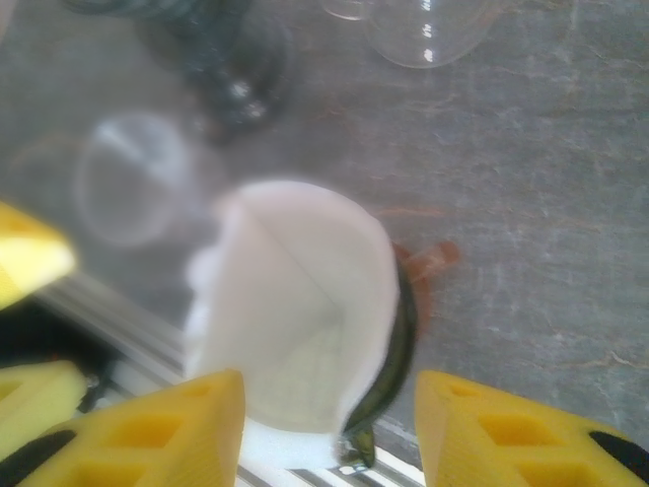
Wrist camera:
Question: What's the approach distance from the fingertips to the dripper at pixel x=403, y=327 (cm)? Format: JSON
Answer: {"estimate_cm": 6.1}

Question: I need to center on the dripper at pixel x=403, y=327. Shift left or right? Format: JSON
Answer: {"estimate": "right"}

